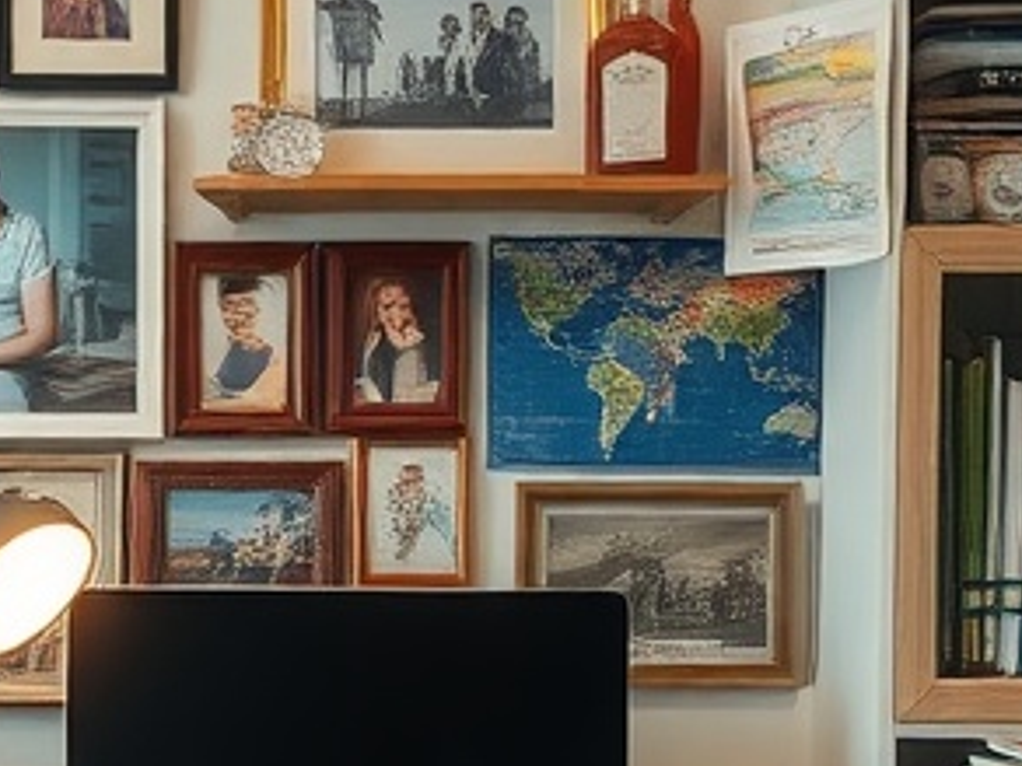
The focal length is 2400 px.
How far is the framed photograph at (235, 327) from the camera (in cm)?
257.8
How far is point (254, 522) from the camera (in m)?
2.590
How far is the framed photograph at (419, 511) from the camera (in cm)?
258.6
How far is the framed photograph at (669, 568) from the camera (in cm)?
258.0
